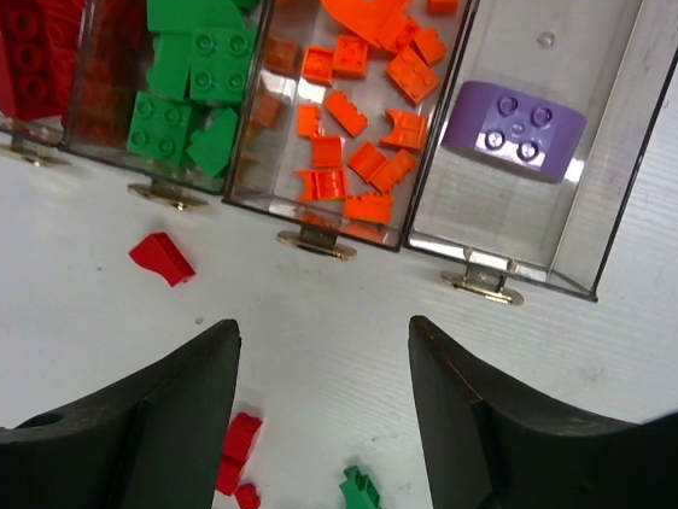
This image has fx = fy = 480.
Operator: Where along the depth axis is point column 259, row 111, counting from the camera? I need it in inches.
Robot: Approximately 8.4 in.
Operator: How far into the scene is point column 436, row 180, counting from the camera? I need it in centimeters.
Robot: About 25.1 cm.
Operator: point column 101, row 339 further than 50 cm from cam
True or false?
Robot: False
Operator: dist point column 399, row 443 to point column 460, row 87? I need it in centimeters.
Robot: Just about 19.8 cm.
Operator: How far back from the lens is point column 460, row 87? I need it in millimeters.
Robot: 243 mm.
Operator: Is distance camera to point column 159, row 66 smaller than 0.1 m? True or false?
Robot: False
